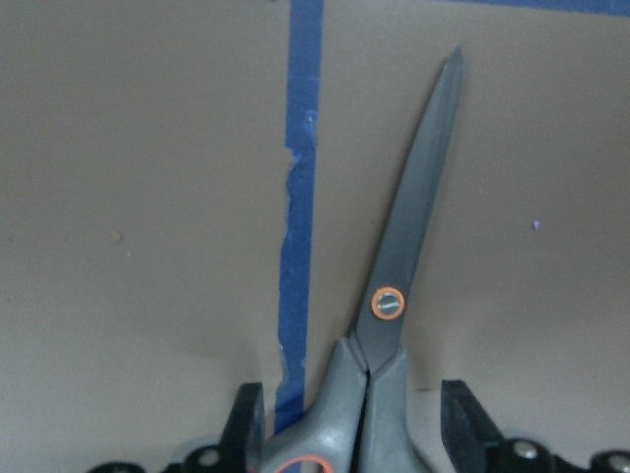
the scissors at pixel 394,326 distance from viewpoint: 14.7 centimetres.
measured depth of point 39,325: 14.6 centimetres.
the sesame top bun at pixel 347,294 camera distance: Not visible.
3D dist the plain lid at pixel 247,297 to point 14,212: Not in view.
